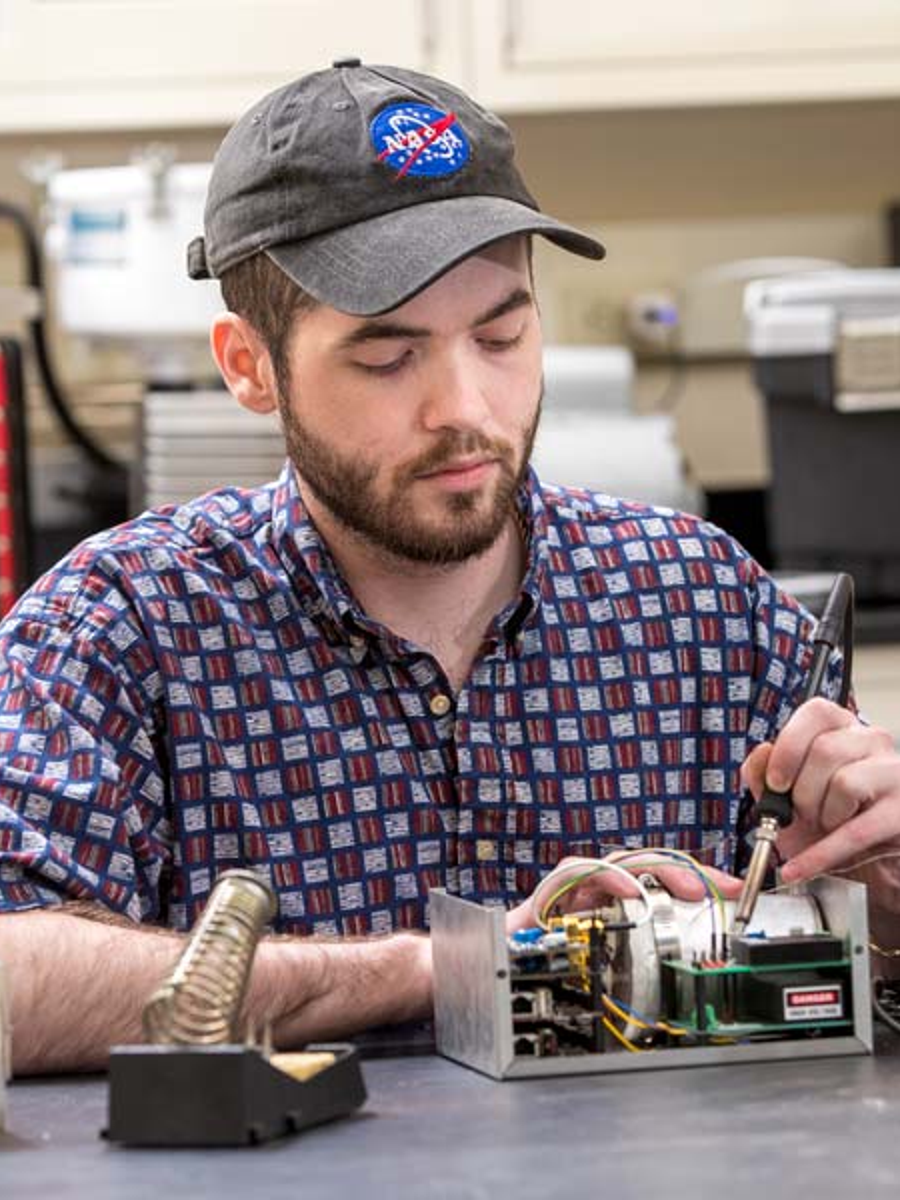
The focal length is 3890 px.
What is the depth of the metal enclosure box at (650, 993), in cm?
176.5
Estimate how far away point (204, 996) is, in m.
1.66
